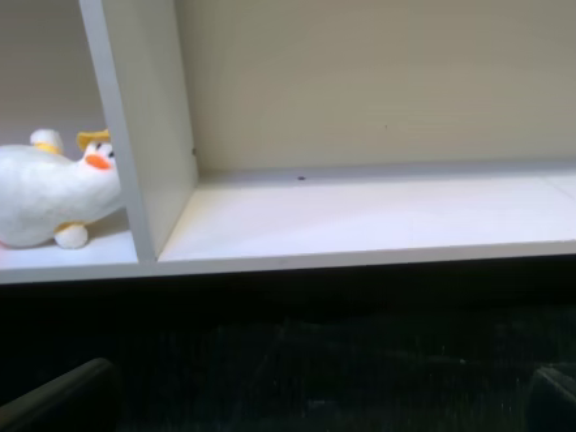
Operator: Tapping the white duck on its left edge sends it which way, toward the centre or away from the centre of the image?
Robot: Toward the centre
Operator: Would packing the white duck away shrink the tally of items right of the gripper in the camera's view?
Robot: No
